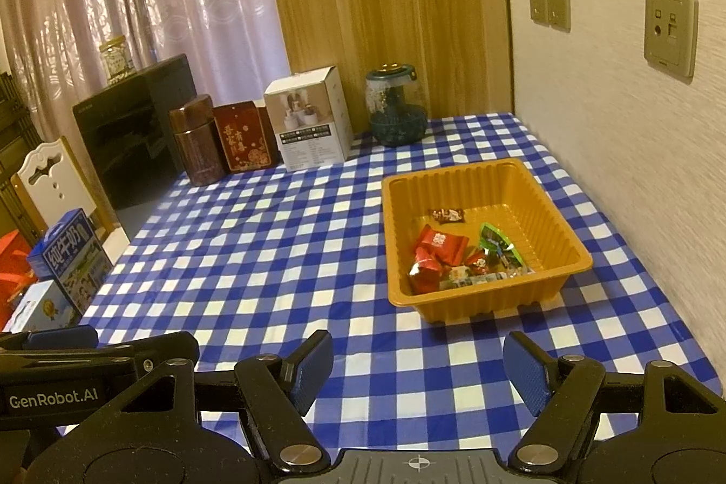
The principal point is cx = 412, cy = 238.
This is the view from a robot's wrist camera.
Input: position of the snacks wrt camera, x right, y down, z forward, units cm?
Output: (3.3, 0.2, 52.0)
